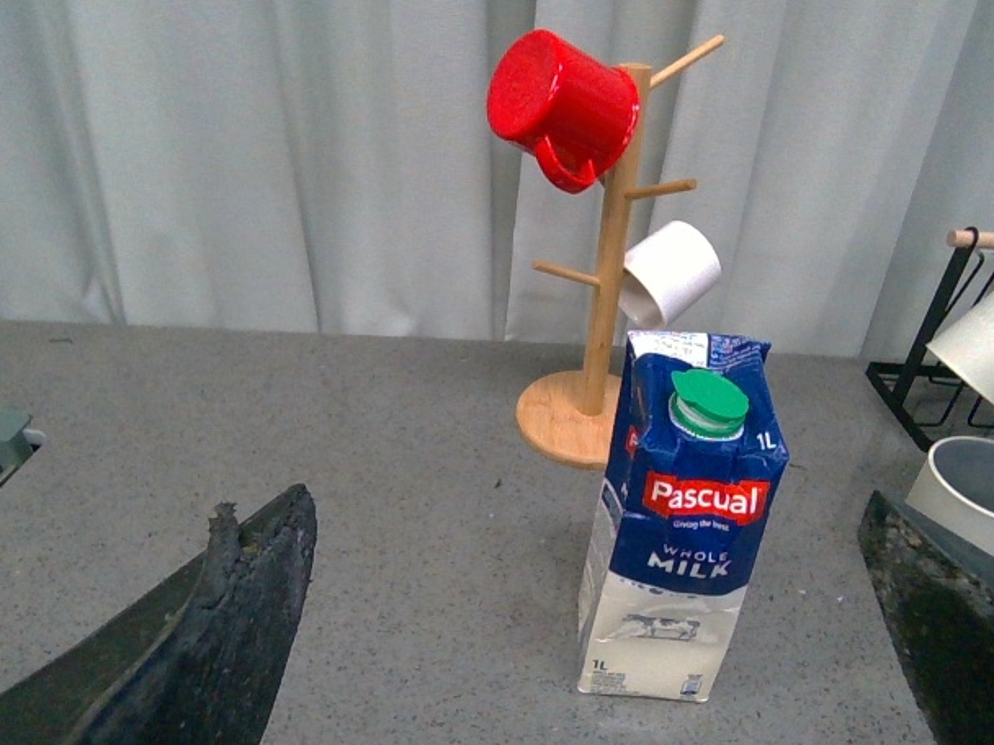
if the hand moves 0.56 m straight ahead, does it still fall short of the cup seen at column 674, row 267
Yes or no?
No
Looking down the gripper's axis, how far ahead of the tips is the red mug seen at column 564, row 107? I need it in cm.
Something like 33.2 cm.
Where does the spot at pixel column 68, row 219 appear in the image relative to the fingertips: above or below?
In the image, the spot at pixel column 68, row 219 is above the fingertips.
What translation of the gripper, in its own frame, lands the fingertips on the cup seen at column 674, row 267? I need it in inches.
Shift 4.2 in to the right, 4.0 in down and 16.0 in forward.
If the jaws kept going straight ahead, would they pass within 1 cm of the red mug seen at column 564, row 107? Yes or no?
No
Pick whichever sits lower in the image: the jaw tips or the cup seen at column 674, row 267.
In the image, the jaw tips appear lower than the cup seen at column 674, row 267.
